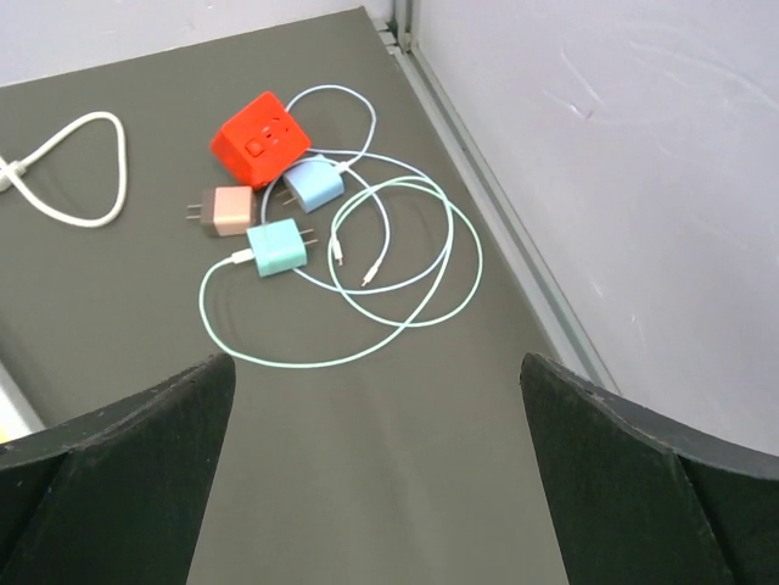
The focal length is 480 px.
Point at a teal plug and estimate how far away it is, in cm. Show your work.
Location: (276, 243)
Edge pixels: (253, 254), (303, 238)
Apparent size = √((303 − 253)² + (254 − 238)²) = 52 px
Physical size ≈ 4.4 cm
Distance = focal length × physical size / apparent size = 480 × 4.4 / 52 = 40.6 cm
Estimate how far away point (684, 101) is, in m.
0.263
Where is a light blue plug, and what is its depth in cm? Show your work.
Location: (314, 182)
Edge pixels: (302, 162), (327, 203)
Apparent size = √((327 − 302)² + (203 − 162)²) = 48 px
Physical size ≈ 4.5 cm
Distance = focal length × physical size / apparent size = 480 × 4.5 / 48 = 45.0 cm
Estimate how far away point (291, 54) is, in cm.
55.8
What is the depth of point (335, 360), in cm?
39.3
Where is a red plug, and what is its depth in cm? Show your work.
Location: (261, 140)
Edge pixels: (228, 169), (292, 116)
Apparent size = √((292 − 228)² + (169 − 116)²) = 83 px
Physical size ≈ 7.7 cm
Distance = focal length × physical size / apparent size = 480 × 7.7 / 83 = 44.5 cm
